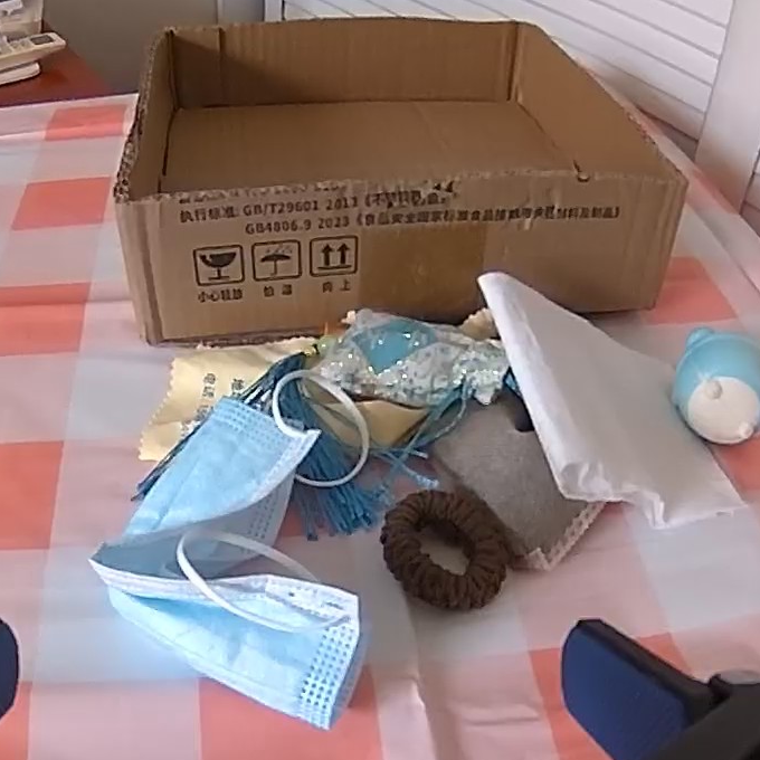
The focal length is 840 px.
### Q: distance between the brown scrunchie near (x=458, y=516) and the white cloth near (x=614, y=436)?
6.5 centimeters

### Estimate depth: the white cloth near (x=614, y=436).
28.9 centimeters

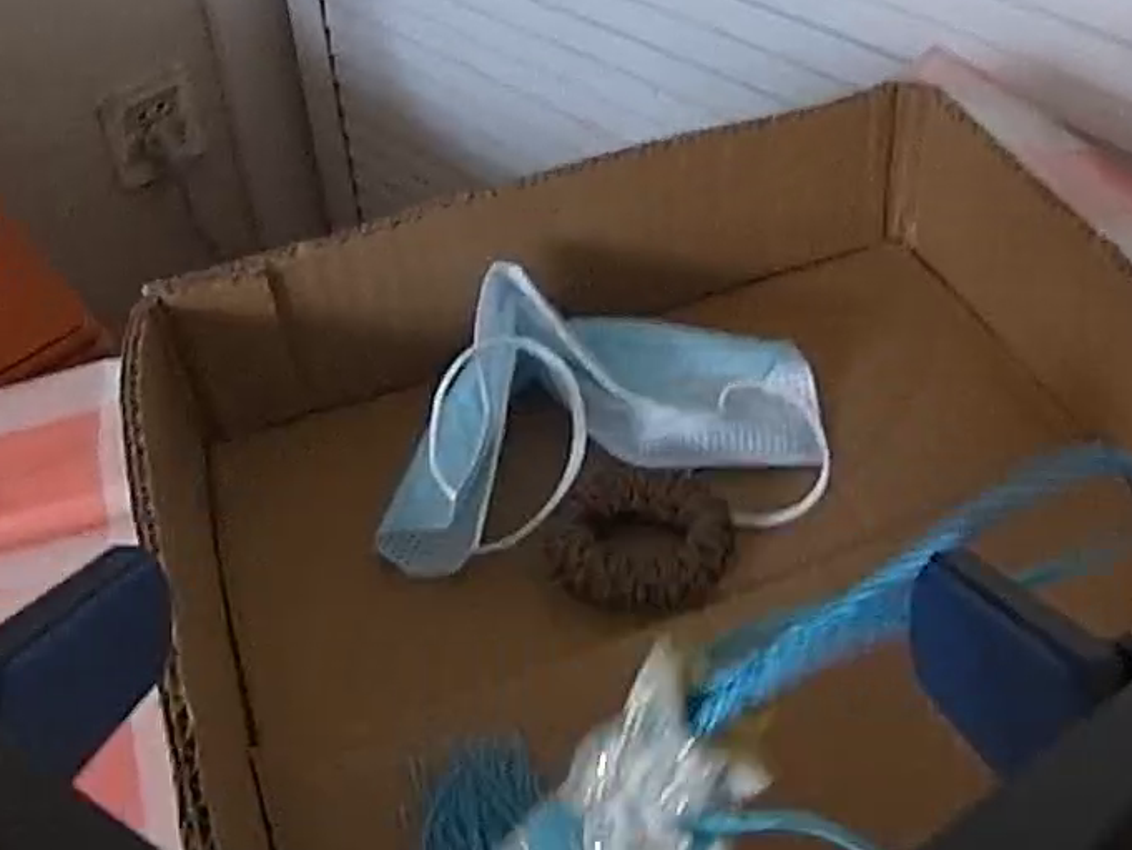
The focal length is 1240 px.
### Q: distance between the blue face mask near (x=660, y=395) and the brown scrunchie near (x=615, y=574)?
6.1 centimeters

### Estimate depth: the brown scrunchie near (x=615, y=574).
30.1 centimeters

